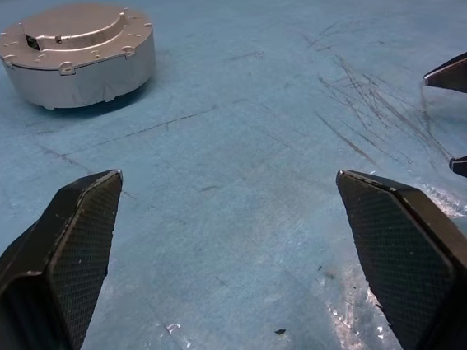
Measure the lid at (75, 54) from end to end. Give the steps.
Physical size ≈ 8.9 cm
Opposite edges: (6, 69), (153, 39)
Apparent size = sqrt((153 - 6)^2 + (69 - 39)^2) = 150 px
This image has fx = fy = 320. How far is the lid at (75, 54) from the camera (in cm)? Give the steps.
Depth = focal length * physical size / apparent size = 320 * 8.9 / 150 = 19.0 cm
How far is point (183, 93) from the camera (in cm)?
21.8
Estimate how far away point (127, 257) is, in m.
0.13
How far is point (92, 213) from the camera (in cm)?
7.9
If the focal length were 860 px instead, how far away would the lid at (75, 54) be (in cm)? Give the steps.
Depth = focal length * physical size / apparent size = 860 * 8.9 / 150 = 51.0 cm
